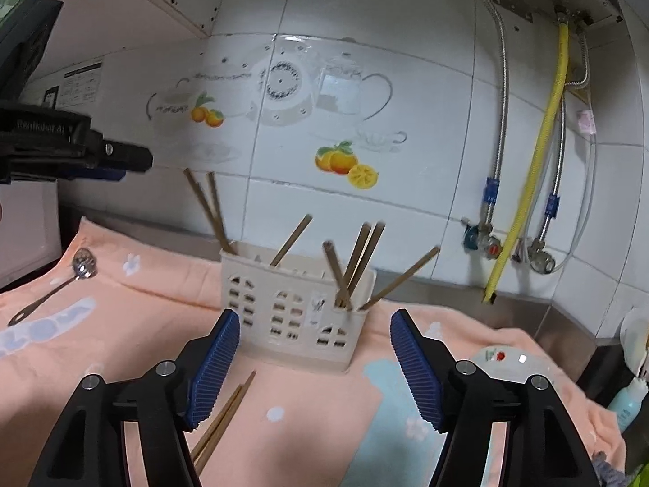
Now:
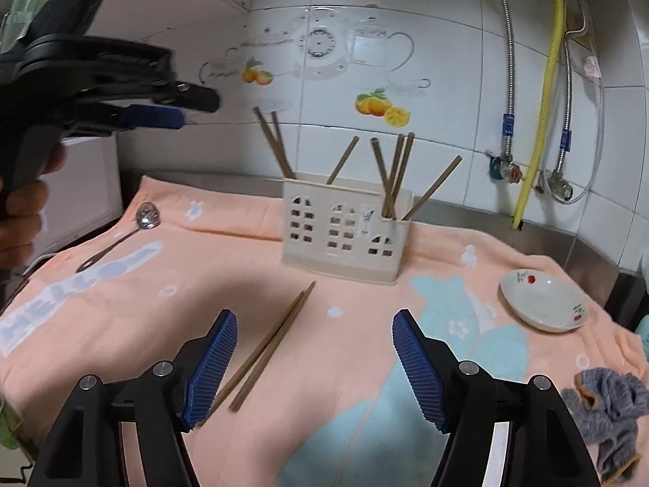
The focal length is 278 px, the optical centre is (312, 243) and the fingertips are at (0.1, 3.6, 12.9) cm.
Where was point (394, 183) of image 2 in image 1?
[351, 277]
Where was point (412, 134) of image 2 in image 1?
[380, 225]
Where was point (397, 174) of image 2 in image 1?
[356, 268]
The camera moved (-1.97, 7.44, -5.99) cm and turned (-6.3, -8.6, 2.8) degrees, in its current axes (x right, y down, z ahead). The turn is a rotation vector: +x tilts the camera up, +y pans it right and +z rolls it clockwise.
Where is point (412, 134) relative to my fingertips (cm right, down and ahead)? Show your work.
Match in image 1: (380, 225)
Lens distortion: too large to triangulate
Depth ≈ 27.6 cm
Right of the camera ≈ 11.0 cm
Down from the camera ≈ -12.1 cm
From the fingertips = (right, down, depth) − fingertips = (11.0, -12.1, 27.6) − (0.1, 3.6, 12.9) = (10.9, -15.7, 14.7) cm
Would closing now pinch that exact spot? no
